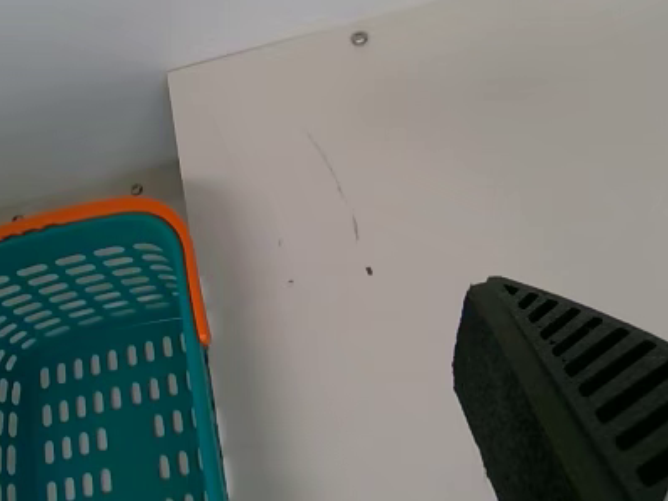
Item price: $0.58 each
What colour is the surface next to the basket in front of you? White or off-white
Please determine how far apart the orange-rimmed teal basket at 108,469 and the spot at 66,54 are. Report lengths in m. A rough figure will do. 0.37 m.
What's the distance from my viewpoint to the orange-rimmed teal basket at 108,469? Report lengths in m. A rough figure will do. 0.58 m.
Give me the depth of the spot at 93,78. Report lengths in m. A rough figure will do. 0.55 m.
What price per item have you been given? $0.58
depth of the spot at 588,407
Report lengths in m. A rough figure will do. 0.09 m.
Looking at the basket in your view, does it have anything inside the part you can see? No, it looks empty
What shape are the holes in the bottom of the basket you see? Elongated rounded slots
